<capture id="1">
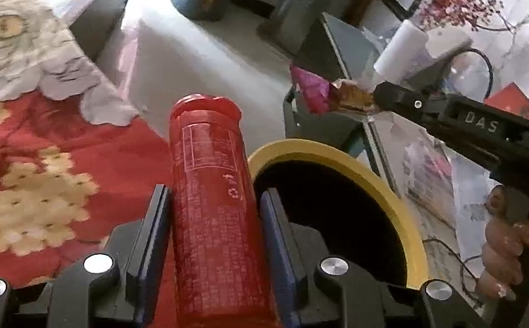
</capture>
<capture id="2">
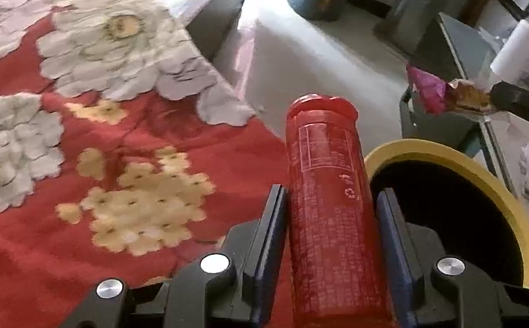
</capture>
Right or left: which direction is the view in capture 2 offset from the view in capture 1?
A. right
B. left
B
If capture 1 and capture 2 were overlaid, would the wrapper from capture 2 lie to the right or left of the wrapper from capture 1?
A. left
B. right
B
